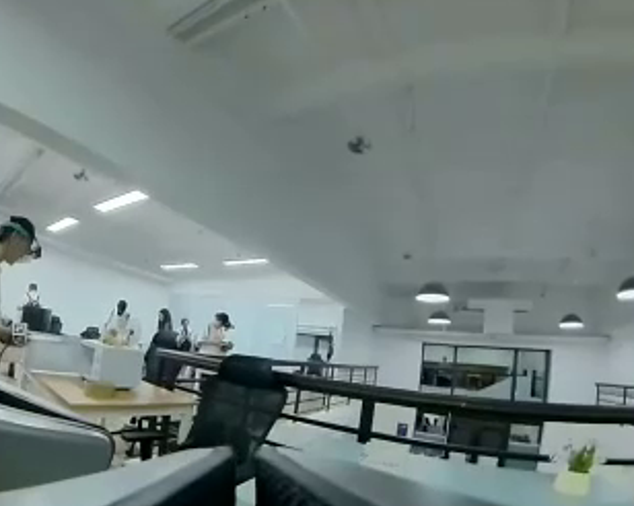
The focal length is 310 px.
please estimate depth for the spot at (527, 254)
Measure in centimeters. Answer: approx. 511.3 cm
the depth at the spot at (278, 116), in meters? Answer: approx. 3.110 m
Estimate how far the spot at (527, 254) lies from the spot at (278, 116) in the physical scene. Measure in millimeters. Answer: approx. 4696 mm
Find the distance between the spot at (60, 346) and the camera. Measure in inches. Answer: approx. 56.4 in
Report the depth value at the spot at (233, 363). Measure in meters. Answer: approx. 1.577 m
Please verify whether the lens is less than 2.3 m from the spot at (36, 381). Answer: yes
